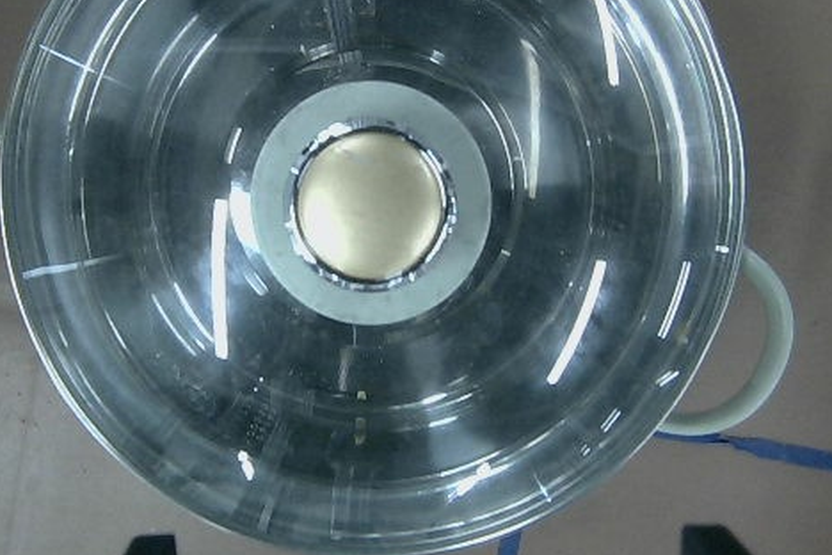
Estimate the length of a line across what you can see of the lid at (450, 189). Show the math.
Real size ≈ 23.9 cm
Opposite edges: (2, 189), (742, 189)
Size in pixels = 742 − 2 = 740 px
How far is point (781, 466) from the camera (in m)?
0.407
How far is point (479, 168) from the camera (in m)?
0.233
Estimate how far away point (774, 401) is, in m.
0.405
